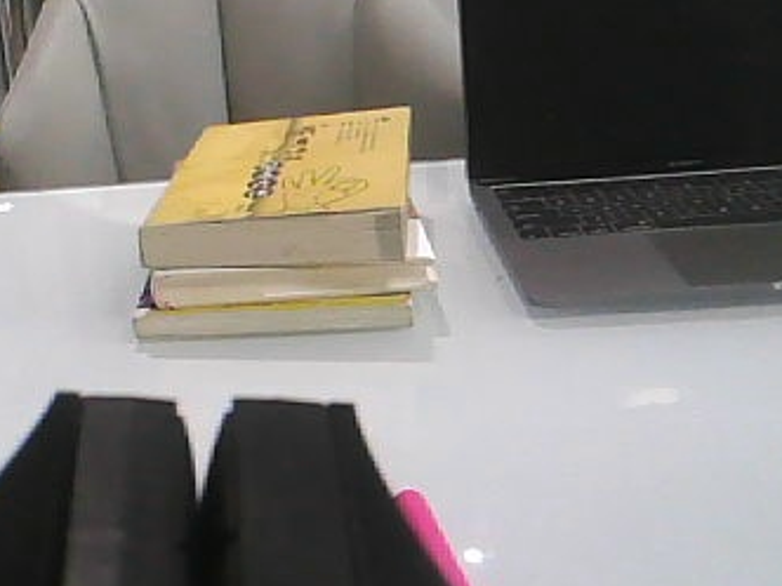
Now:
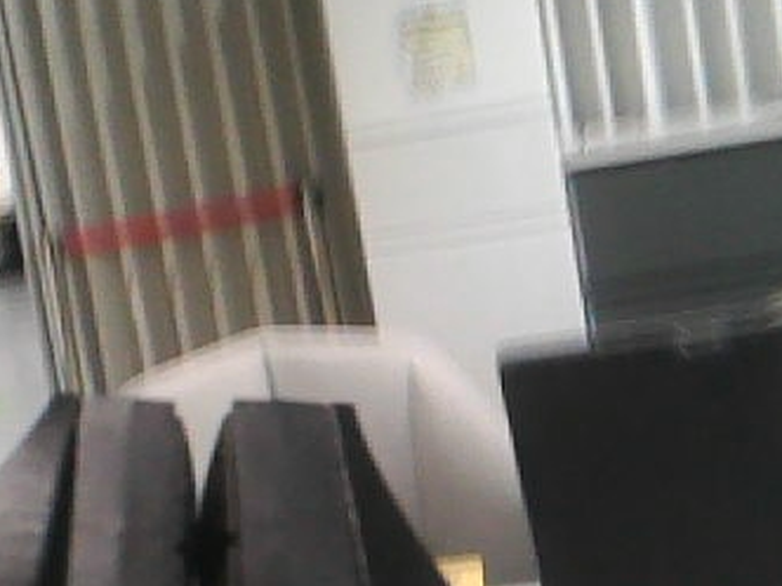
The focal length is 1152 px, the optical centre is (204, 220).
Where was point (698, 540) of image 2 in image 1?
[627, 97]
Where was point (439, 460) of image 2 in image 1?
[378, 58]
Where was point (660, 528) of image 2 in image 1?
[592, 84]
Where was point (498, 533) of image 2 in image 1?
[428, 128]
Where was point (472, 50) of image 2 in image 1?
out of view
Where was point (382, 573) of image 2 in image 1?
on the gripper
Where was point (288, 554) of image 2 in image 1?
on the gripper
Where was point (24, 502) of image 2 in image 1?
on the gripper
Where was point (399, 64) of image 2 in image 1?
out of view
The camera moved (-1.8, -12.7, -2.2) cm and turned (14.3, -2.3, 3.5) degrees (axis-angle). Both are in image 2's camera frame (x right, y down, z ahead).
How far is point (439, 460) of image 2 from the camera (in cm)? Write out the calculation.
In image 1: (378, 58)
Lens distortion: small
Without the rotation = (378, 58) rotated by (-14.3, 2.3, -3.5) degrees = (423, 335)
Shift in y = 335 - 460 = -125 px
Pixels from centre = 335 - 220 = 115 px
Depth = (focal length * move down - pixels from centre * move ahead) / shift = (1152 * (-12.7) - 115 * (-2.2)) / (-125) = (-14630.4 - (-253)) / (-125) = -14377.4 / (-125) = 115.0 cm
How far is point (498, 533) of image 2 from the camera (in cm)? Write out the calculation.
In image 1: (428, 128)
Lens distortion: small
Without the rotation = (428, 128) rotated by (-14.3, 2.3, -3.5) degrees = (482, 403)
Shift in y = 403 - 533 = -130 px
Pixels from centre = 403 - 220 = 183 px
Depth = (focal length * move down - pixels from centre * move ahead) / shift = (1152 * (-12.7) - 183 * (-2.2)) / (-130) = (-14630.4 - (-402.6)) / (-130) = -14227.8 / (-130) = 109.4 cm
